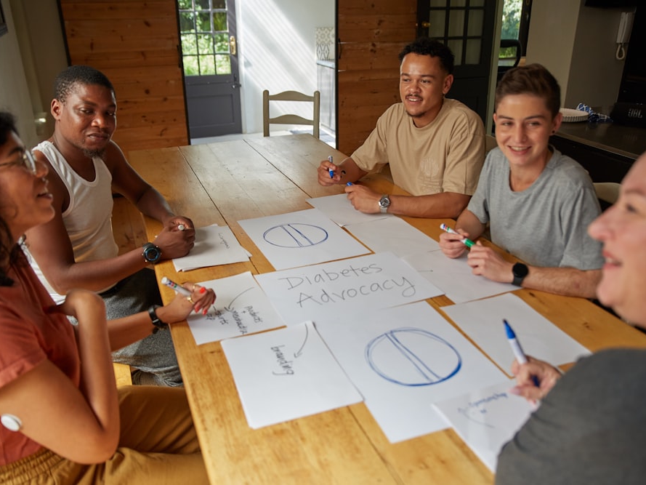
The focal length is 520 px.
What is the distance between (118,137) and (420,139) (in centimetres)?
305

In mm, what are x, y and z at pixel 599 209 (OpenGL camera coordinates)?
(718, 87, -1362)

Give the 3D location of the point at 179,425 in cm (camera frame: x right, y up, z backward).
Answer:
(-35, -45, -129)

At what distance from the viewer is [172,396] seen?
1.36 metres

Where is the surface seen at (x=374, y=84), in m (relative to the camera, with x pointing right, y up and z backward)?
(0.48, 1.47, -4.87)

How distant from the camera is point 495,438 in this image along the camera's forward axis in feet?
2.66

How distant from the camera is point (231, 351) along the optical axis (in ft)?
3.45

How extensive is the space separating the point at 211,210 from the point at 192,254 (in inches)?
15.5

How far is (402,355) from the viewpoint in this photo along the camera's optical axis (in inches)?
39.8

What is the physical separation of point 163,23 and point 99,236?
2.98 metres

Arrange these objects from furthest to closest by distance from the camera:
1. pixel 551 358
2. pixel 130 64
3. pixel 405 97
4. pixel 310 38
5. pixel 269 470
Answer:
pixel 310 38 > pixel 130 64 > pixel 405 97 > pixel 551 358 > pixel 269 470

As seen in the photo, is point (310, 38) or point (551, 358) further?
point (310, 38)

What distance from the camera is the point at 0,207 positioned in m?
0.90

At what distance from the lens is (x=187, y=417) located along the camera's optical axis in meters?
1.31

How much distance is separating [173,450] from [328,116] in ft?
18.1

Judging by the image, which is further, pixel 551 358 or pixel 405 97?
pixel 405 97

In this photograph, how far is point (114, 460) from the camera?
1.10 m

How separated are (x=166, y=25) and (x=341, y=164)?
9.17ft

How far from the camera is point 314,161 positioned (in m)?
2.46

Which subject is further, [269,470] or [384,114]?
[384,114]

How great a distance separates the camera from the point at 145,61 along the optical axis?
4.19m

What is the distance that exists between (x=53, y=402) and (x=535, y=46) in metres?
4.96

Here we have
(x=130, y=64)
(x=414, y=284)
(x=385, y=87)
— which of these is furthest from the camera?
(x=385, y=87)
